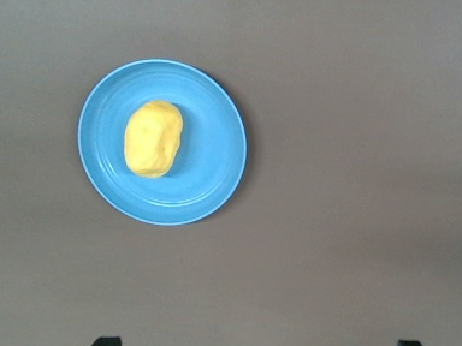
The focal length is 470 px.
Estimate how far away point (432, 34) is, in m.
0.537
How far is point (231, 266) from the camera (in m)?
0.614
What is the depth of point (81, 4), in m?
0.532
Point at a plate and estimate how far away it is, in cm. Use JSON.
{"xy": [202, 179], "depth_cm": 57.5}
